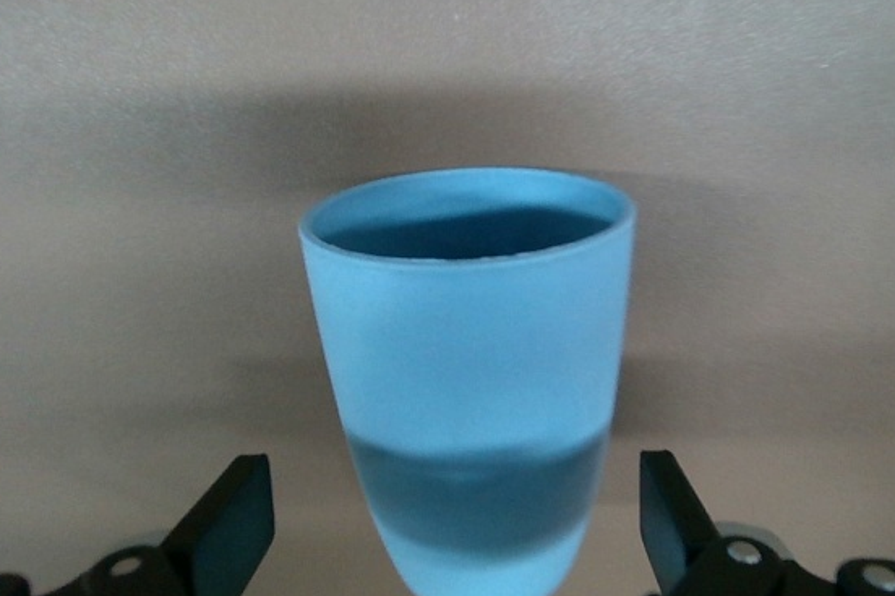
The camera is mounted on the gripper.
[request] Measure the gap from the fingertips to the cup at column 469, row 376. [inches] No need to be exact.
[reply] About 2 inches.
